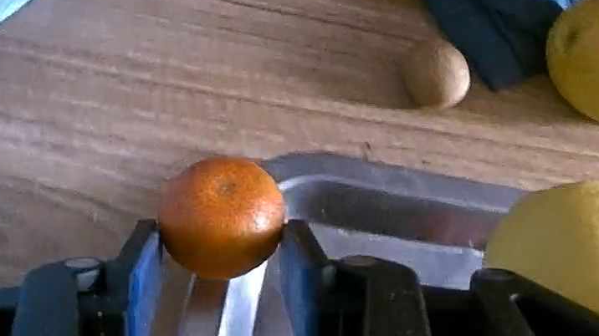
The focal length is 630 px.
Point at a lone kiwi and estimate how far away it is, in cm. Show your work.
Pixel: (437, 73)
Opposite edges: (421, 43), (452, 106)
Span in the image = √((452 − 421)² + (106 − 43)²) = 70 px
Real span ≈ 2.7 cm
Distance = focal length × real span ÷ span in the image = 630 × 2.7 ÷ 70 = 24.3 cm
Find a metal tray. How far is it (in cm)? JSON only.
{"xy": [391, 201], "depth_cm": 19.8}
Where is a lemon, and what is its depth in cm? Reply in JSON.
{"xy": [587, 256], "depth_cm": 11.8}
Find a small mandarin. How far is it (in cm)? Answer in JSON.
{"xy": [223, 218], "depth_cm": 14.3}
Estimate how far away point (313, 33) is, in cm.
25.9
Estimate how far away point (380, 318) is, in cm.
8.2
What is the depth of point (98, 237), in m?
0.196
